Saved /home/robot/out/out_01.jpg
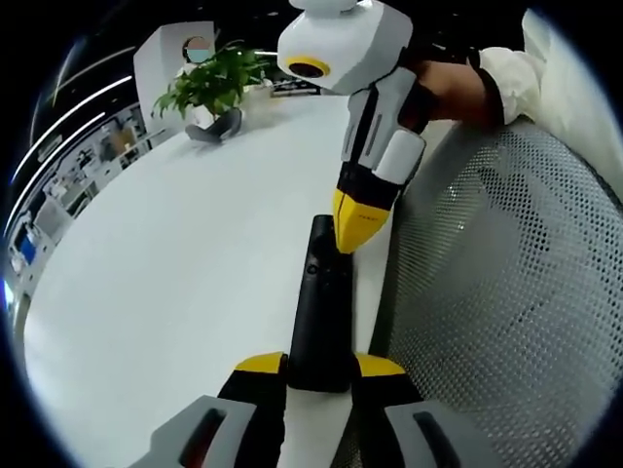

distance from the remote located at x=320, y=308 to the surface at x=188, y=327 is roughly 0.115 metres
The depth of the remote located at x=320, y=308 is 0.136 metres.
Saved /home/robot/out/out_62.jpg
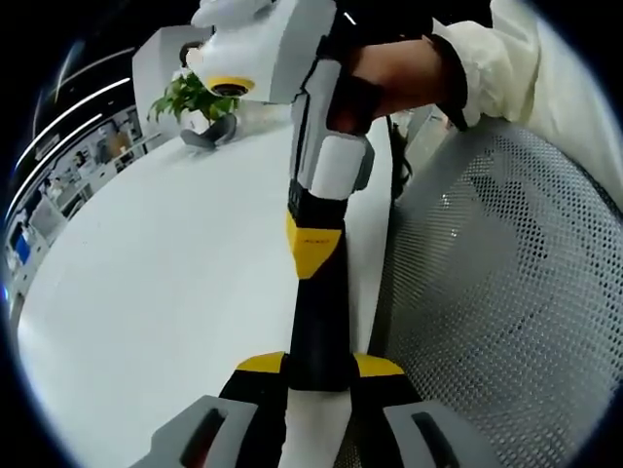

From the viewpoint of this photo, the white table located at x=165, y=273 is 0.173 metres away.
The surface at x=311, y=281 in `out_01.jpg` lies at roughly 0.152 metres from the camera.
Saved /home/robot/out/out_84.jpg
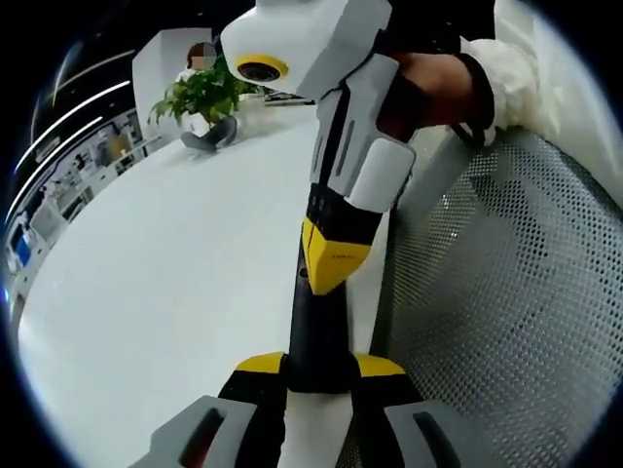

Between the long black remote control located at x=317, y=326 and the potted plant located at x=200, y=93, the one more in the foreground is the long black remote control.
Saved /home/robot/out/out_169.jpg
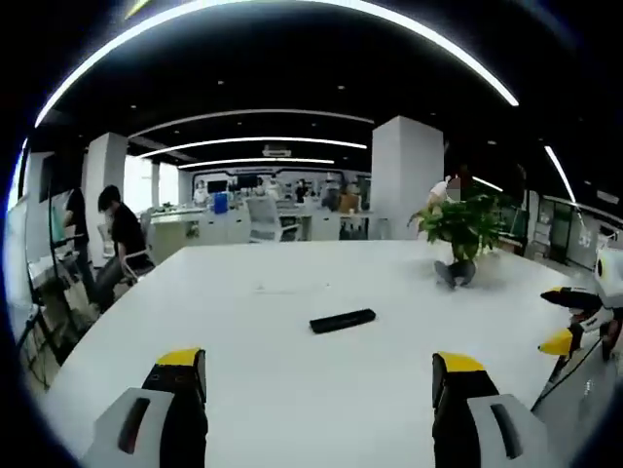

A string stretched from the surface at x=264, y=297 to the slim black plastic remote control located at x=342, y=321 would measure 0.225 metres.
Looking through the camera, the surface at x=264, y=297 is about 0.524 metres away.
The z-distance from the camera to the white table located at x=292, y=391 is 0.249 metres.
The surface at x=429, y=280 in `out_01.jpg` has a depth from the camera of 0.139 metres.
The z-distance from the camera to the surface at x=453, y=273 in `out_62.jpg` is 0.123 metres.
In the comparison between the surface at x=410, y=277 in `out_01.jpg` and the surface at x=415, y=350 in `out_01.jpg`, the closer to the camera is the surface at x=415, y=350 in `out_01.jpg`.
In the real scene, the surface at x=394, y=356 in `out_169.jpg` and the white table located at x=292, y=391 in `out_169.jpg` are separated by 0.191 metres, point to point.
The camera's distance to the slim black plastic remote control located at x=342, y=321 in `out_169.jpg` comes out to 0.418 metres.
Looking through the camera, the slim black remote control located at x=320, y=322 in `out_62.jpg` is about 0.126 metres away.
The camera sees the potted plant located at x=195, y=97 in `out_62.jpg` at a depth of 0.384 metres.
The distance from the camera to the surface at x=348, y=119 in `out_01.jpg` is 0.528 metres.
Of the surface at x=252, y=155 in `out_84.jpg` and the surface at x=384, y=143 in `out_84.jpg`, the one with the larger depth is the surface at x=252, y=155 in `out_84.jpg`.
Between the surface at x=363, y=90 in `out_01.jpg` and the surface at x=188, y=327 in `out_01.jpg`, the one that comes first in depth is the surface at x=363, y=90 in `out_01.jpg`.
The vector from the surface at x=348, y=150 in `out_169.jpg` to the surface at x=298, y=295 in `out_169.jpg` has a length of 5.433 metres.
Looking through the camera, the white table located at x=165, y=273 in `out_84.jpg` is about 0.174 metres away.
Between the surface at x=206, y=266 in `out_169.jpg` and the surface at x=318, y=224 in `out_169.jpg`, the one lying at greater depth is the surface at x=318, y=224 in `out_169.jpg`.
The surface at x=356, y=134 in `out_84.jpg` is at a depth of 0.070 metres.
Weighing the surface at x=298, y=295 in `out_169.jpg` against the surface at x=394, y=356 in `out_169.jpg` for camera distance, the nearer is the surface at x=394, y=356 in `out_169.jpg`.
